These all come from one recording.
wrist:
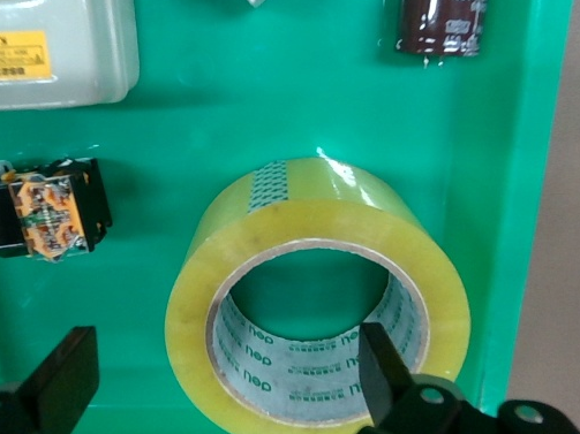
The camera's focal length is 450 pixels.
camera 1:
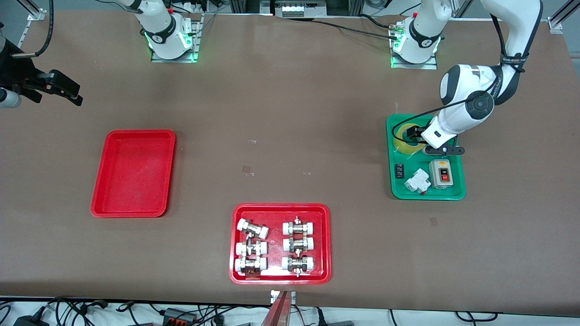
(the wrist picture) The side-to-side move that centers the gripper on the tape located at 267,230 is 13 mm to the right.
